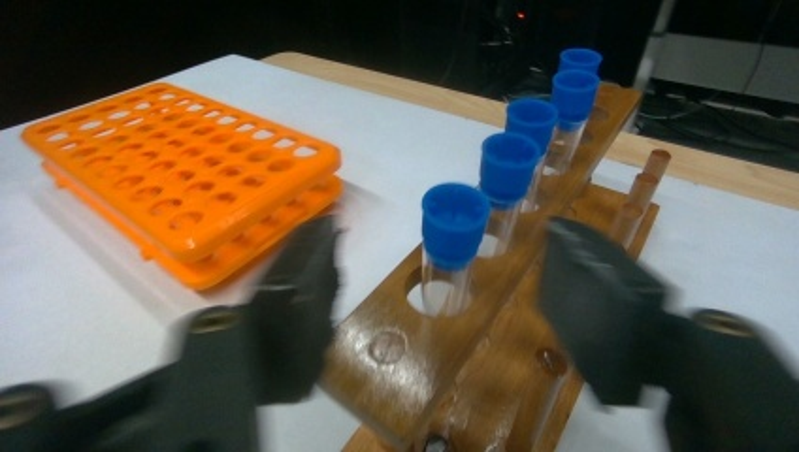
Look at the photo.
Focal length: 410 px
Input: How wide is the blue cap near (575,83), for grasping purposes?
Output: Roughly 14 millimetres.
Input: Any idea how wide the test tube near (456,208) is?
Output: Roughly 13 millimetres.
Input: How far into the scene is the test tube near (456,208), counting from the camera?
Output: Roughly 101 millimetres.
Input: Along the viewing direction, how far away is the orange rack near (204,177)?
Output: Roughly 256 millimetres.
Input: Checking: how far is the blue cap near (575,83) from the test tube near (456,208)?
Output: Roughly 92 millimetres.
